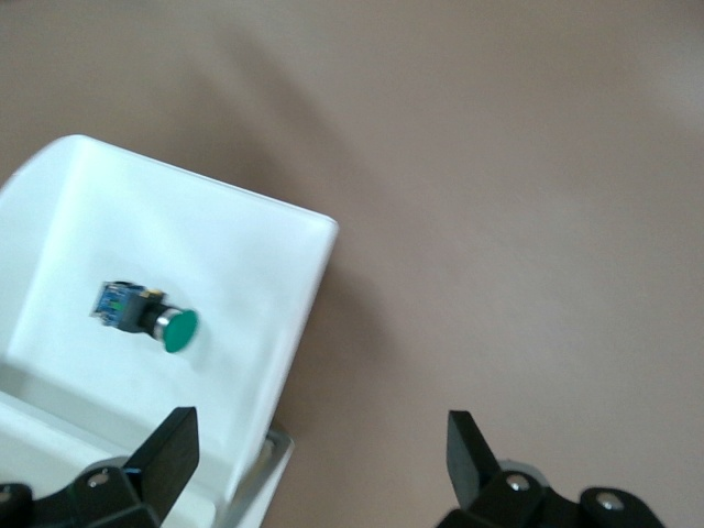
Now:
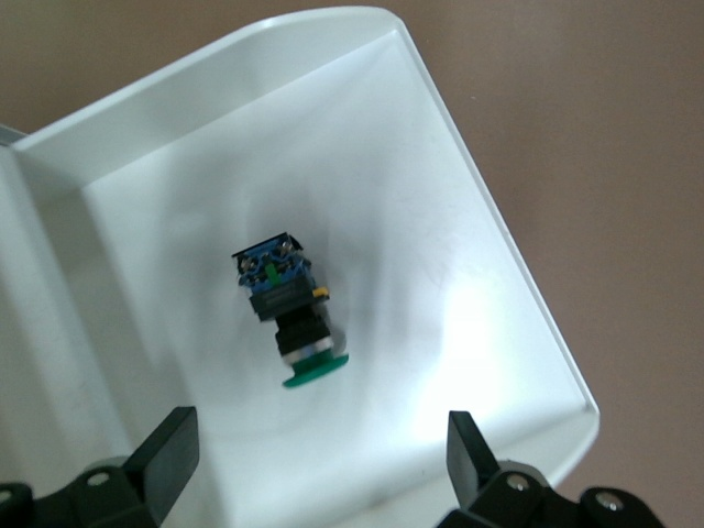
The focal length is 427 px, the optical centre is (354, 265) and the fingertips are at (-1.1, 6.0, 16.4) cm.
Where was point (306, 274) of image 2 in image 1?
[134, 291]
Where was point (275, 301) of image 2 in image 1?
[129, 317]
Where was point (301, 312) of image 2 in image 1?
[146, 310]
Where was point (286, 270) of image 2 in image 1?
[123, 298]
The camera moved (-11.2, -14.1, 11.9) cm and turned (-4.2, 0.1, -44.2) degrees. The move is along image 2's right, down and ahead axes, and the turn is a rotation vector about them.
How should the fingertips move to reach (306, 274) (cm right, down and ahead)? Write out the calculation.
Match in image 1: (134, 291)
Lens distortion: small
With the camera's turn undone = (134, 291) rotated by (4.2, -0.1, 44.2) degrees = (187, 100)
Parallax in y = 100 − 274 = -174 px
Pixels from centre = 100 − 265 = -165 px
Depth = (focal length × move down − pixels from centre × move ahead) ÷ parallax = (427 × (-14.1) − (-165) × 11.9) ÷ (-174) = (-6020.7 − (-1963.5)) ÷ (-174) = -4057.2 ÷ (-174) = 23.3 cm
Right of the camera = (x − centre x) × depth ÷ focal length = (306 − 354) × 23.3 ÷ 427 = -2.6 cm
Down from the camera = (y − centre y) × depth ÷ focal length = (274 − 265) × 23.3 ÷ 427 = 0.5 cm
Offset = (right, down, depth) − fingertips = (-2.6, 0.5, 23.3) − (-1.1, 6.0, 16.4) = (-1.5, -5.5, 6.9) cm
Between the fingers? no
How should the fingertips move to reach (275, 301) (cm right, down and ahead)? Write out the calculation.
Match in image 1: (129, 317)
Lens distortion: small
With the camera's turn undone = (129, 317) rotated by (4.2, -0.1, 44.2) degrees = (165, 115)
Parallax in y = 115 − 301 = -186 px
Pixels from centre = 115 − 265 = -150 px
Depth = (focal length × move down − pixels from centre × move ahead) ÷ parallax = (427 × (-14.1) − (-150) × 11.9) ÷ (-186) = (-6020.7 − (-1785)) ÷ (-186) = -4235.7 ÷ (-186) = 22.8 cm
Right of the camera = (x − centre x) × depth ÷ focal length = (275 − 354) × 22.8 ÷ 427 = -4.2 cm
Down from the camera = (y − centre y) × depth ÷ focal length = (301 − 265) × 22.8 ÷ 427 = 1.9 cm
Offset = (right, down, depth) − fingertips = (-4.2, 1.9, 22.8) − (-1.1, 6.0, 16.4) = (-3.1, -4.1, 6.4) cm
Between the fingers? no
